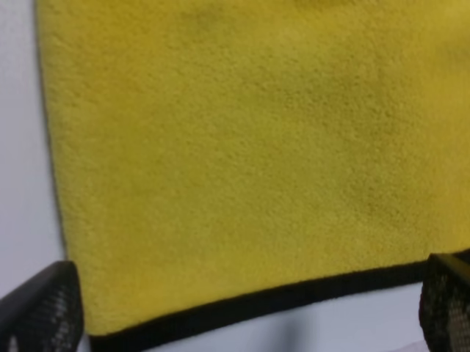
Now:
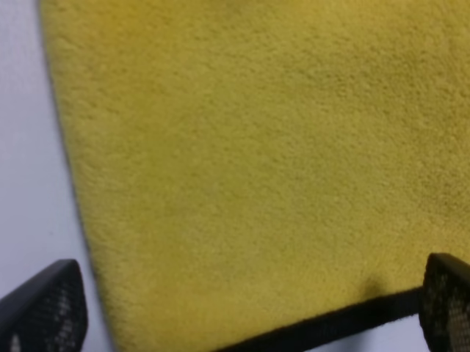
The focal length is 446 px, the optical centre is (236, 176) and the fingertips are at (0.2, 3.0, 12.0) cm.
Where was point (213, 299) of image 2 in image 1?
[167, 270]
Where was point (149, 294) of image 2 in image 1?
[112, 261]
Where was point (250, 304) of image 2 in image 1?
[199, 277]
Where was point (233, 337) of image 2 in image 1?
[182, 304]
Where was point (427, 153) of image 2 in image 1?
[355, 161]
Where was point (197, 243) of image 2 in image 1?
[157, 221]
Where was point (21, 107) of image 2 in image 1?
[14, 97]
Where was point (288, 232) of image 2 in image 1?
[236, 219]
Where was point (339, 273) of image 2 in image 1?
[277, 257]
